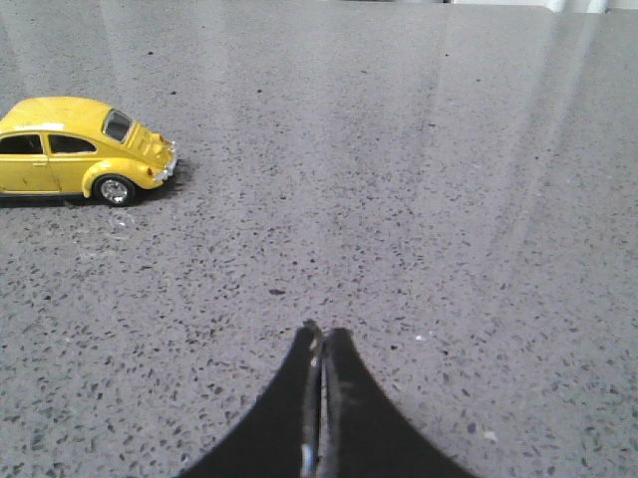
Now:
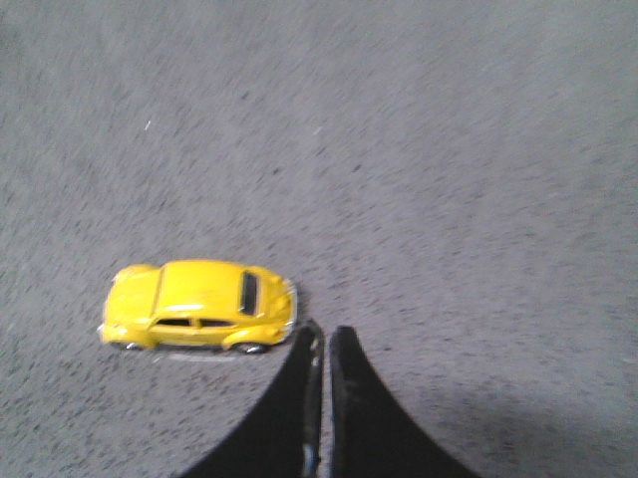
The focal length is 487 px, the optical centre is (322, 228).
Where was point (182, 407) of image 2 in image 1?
[18, 248]
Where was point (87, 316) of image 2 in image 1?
out of view
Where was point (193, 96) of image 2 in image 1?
[94, 52]
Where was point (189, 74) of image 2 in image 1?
[93, 41]
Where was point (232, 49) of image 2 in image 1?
[141, 31]
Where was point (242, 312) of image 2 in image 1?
[108, 134]
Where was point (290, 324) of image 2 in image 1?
[167, 172]
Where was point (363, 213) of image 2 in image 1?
[263, 116]
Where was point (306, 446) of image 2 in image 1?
on the gripper
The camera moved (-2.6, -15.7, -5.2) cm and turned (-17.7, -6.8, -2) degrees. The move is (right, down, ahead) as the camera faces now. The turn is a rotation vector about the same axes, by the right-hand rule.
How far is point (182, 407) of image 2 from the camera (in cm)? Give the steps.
Match in image 1: (18, 248)
Lens distortion: small
Without the rotation = (18, 248) rotated by (17.7, 6.8, 2) degrees = (86, 88)
Disparity in y = 88 - 407 = -319 px
Pixels from centre = 88 - 228 = -140 px
Depth = (focal length * move down - pixels from centre * move ahead) / disparity = (487 * (-15.7) - (-140) * (-5.2)) / (-319) = (-7645.9 - 728) / (-319) = -8373.9 / (-319) = 26.3 cm
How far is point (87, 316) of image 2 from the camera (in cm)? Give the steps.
Match in image 1: out of view, so can't triangulate
Depth by eye: about 29.7 cm
